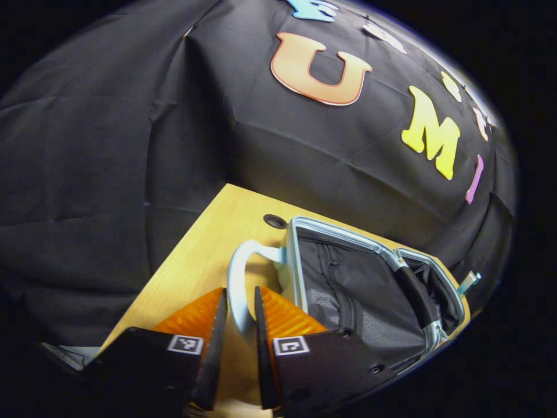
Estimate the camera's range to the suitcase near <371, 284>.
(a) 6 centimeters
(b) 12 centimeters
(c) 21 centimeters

(c)

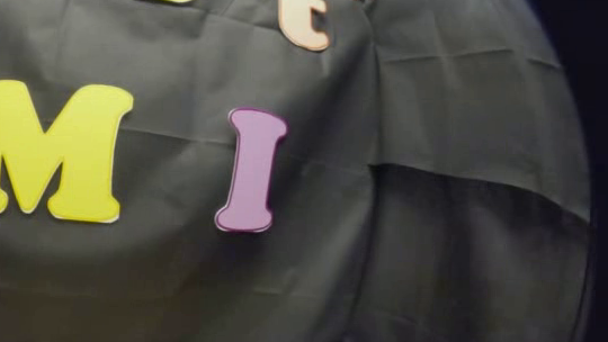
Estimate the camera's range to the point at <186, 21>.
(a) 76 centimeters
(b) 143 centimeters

(a)

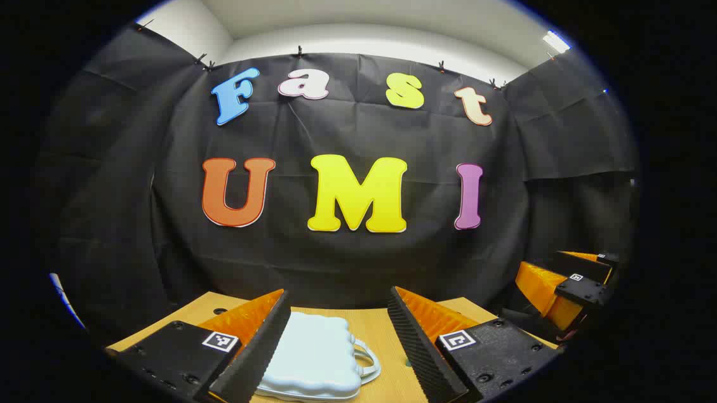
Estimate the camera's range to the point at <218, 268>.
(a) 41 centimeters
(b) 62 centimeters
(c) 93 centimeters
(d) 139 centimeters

(b)

